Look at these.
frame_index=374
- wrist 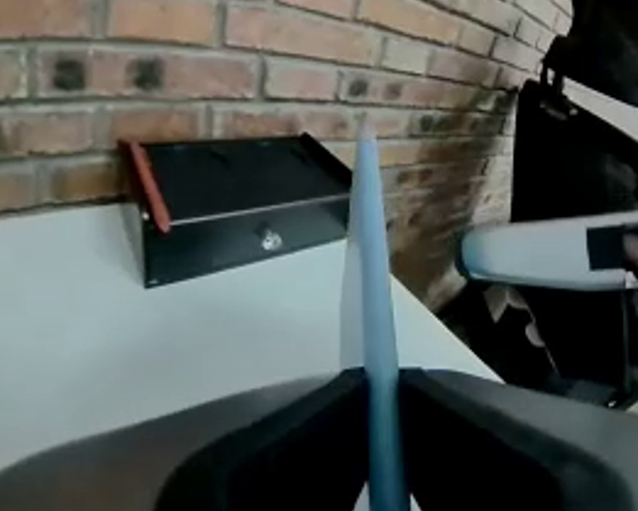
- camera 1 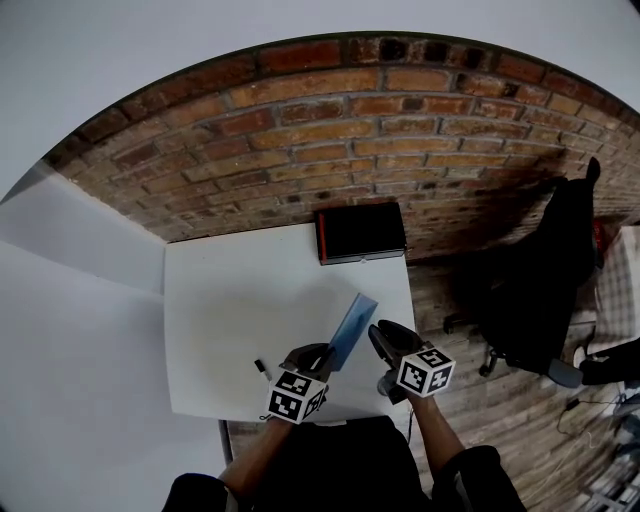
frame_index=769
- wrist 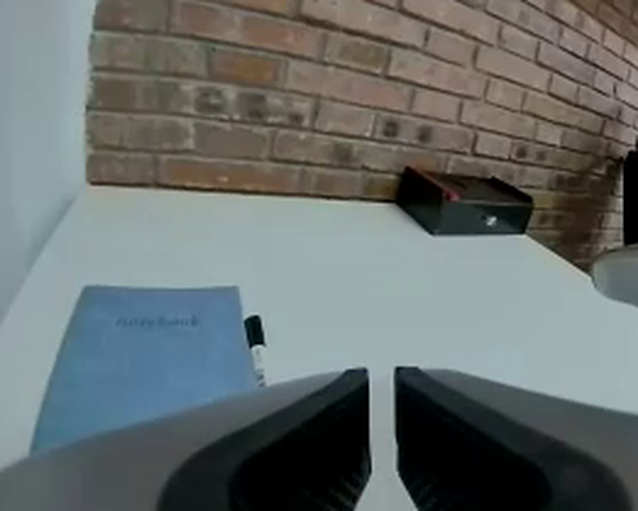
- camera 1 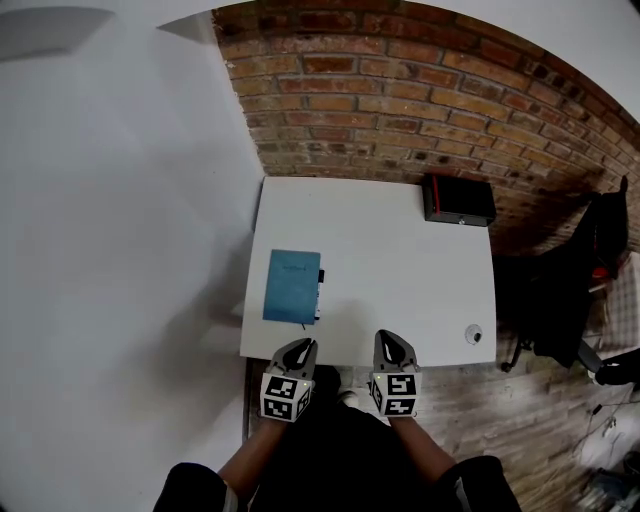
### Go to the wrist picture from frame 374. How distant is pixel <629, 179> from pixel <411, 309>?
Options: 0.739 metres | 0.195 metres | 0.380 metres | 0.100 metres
0.380 metres

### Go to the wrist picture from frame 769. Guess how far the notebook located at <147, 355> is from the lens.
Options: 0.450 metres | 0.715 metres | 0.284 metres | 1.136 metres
0.284 metres

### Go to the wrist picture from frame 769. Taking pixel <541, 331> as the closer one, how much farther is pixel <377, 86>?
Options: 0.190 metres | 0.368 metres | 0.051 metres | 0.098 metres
0.190 metres

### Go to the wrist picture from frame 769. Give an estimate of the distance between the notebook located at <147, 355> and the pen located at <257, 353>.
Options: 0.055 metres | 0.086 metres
0.086 metres

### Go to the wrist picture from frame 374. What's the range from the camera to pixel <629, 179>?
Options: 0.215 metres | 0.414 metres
0.414 metres

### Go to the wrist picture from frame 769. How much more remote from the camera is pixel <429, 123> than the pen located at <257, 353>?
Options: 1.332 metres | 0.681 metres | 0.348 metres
0.348 metres

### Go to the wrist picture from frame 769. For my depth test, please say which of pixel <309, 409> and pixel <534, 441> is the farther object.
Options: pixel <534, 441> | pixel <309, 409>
pixel <309, 409>

